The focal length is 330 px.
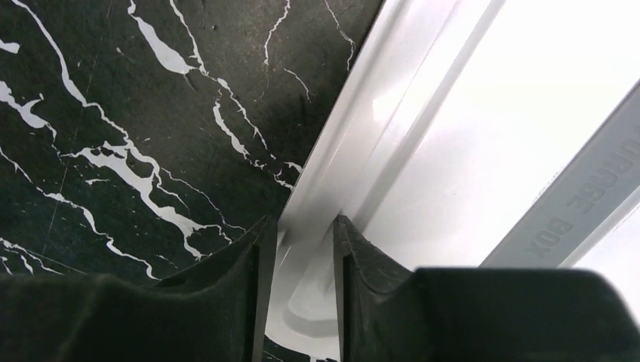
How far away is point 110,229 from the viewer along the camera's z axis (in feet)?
0.54

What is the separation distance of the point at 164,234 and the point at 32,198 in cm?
6.4

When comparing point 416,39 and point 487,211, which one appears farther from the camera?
point 487,211

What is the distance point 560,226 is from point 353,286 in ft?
0.48

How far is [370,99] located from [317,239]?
73mm

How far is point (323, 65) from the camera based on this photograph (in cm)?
13.5

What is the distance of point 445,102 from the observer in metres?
0.14

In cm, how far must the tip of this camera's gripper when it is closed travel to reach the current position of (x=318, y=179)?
2.1

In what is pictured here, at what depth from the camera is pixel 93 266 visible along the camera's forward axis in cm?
17.5

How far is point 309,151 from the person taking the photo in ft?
0.49

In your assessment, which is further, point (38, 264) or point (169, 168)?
point (38, 264)

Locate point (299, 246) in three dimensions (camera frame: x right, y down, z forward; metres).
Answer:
(-0.011, 0.032, 0.168)

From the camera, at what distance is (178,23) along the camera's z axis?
129 mm

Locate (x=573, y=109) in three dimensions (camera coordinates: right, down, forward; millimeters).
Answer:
(109, -32, 139)

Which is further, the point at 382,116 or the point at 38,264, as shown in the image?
the point at 38,264

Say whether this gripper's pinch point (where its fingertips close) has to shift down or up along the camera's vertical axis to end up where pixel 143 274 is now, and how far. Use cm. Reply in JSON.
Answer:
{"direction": "down", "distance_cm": 3.1}

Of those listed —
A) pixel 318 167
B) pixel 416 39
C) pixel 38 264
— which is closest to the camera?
pixel 416 39

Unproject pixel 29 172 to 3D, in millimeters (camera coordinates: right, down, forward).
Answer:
(-138, -6, 153)

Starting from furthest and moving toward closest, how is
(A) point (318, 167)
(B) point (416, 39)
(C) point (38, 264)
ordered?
(C) point (38, 264) > (A) point (318, 167) > (B) point (416, 39)

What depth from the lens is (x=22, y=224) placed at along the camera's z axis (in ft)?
0.54

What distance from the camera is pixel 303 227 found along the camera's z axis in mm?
163

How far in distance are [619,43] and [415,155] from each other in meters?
0.09

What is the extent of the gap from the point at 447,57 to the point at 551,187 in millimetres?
81

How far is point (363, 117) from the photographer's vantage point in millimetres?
141

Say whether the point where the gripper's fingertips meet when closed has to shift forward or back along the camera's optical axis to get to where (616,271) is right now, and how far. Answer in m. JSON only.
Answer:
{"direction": "forward", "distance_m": 0.020}

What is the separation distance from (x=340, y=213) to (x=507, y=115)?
0.283 ft

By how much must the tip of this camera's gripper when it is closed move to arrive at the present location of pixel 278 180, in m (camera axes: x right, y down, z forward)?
(-0.012, -0.019, 0.006)
